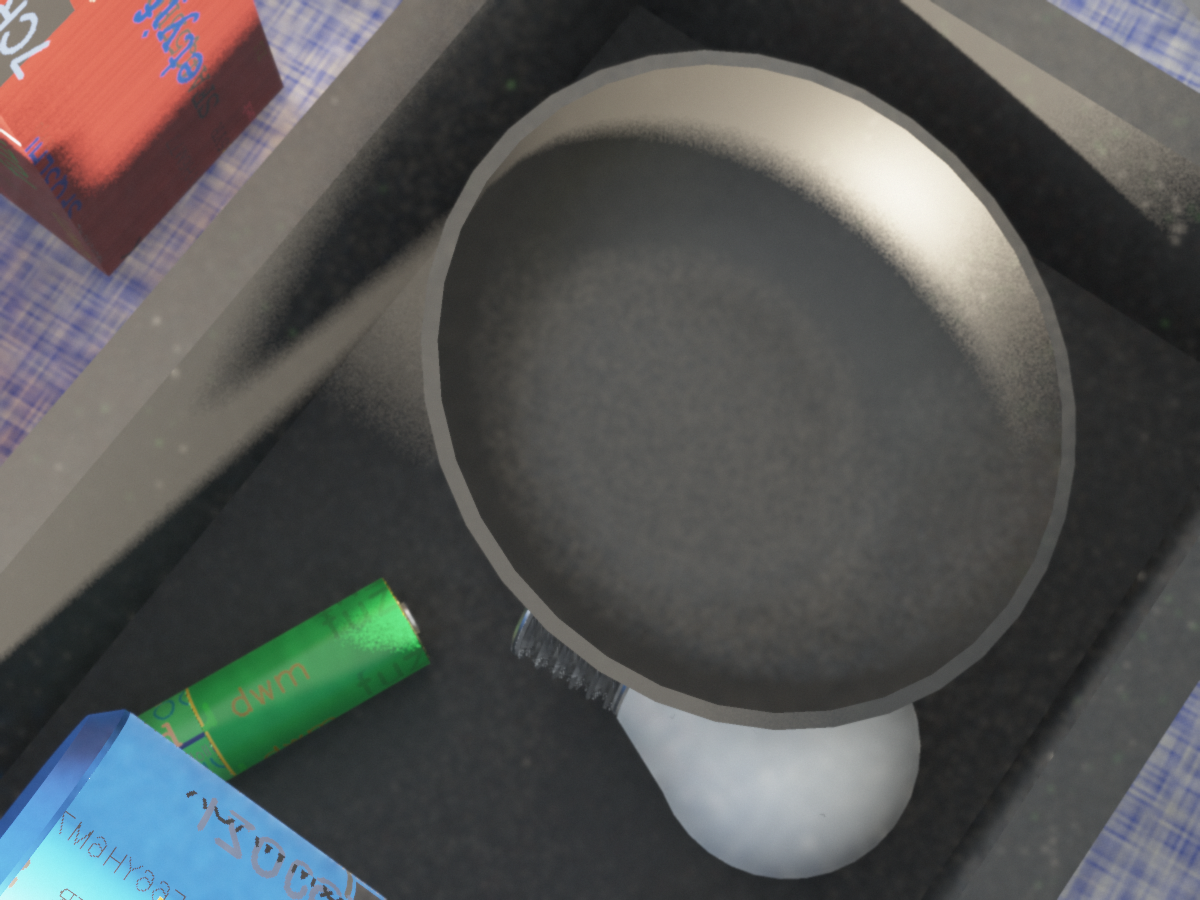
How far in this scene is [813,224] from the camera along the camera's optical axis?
39.3cm

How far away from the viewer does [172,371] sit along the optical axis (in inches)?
14.27

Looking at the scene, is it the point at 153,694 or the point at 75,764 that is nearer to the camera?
the point at 75,764

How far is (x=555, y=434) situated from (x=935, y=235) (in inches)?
3.46

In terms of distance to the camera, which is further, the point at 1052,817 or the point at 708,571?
the point at 708,571

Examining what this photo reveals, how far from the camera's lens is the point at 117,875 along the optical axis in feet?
0.942

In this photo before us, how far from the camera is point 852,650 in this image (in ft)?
1.194

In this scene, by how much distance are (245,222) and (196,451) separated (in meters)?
0.053

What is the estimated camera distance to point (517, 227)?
0.364 meters

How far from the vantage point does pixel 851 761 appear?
36.0 cm

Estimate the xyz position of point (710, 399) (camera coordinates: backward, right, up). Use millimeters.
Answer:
(-384, 22, 10)

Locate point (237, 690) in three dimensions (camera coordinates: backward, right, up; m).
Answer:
(-0.395, -0.075, -0.050)

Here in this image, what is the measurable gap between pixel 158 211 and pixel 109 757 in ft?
0.614

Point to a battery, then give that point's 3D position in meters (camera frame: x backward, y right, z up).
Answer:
(294, 682), at (-0.396, -0.063, -0.048)

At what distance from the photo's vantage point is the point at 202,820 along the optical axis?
0.299 metres

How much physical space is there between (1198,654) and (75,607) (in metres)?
0.219

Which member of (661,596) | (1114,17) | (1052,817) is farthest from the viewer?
(1114,17)

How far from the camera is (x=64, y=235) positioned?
443 millimetres
